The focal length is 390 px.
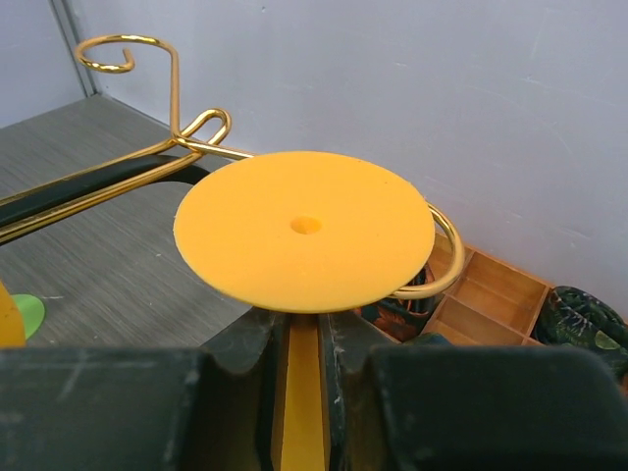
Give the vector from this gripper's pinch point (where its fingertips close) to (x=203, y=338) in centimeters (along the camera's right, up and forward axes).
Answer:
(-10.9, -8.6, 25.9)

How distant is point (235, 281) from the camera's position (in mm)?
95

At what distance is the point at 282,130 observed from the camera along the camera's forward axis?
1.879ft

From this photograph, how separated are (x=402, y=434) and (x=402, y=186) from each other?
0.10 meters

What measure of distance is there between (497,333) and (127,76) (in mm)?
763

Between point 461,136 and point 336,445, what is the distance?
0.41 m

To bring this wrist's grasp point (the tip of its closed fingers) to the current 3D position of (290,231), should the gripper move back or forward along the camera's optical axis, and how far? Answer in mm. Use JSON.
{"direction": "back", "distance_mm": 38}

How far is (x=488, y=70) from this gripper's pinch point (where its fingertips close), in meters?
0.33

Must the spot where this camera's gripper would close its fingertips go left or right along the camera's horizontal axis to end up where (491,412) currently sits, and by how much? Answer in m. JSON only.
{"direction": "right", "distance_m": 0.017}

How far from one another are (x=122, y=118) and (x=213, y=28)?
29.5 centimetres

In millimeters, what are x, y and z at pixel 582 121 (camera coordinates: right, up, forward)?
(245, 106, 341)

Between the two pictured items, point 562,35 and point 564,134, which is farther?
point 564,134

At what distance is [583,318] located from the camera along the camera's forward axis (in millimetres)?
352

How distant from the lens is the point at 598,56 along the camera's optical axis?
312 millimetres

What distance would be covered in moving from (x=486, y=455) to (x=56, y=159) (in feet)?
2.44

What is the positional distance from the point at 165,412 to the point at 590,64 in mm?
409

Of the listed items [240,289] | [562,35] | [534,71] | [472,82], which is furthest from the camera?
[472,82]

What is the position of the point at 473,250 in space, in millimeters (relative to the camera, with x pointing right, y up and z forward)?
(195, -13, 454)

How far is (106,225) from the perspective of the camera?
521 millimetres

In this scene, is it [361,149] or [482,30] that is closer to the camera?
[482,30]

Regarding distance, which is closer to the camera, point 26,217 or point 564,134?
point 26,217

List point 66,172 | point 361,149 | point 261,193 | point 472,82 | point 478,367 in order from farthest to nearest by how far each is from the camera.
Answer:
point 66,172 → point 361,149 → point 472,82 → point 261,193 → point 478,367

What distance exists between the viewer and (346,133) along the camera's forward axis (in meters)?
0.50

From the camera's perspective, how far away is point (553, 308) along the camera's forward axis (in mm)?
374

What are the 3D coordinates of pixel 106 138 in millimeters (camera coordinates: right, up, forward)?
(-357, 178, 674)

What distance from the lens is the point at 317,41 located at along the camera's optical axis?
0.46m

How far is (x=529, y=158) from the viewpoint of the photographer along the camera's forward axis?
1.264 ft
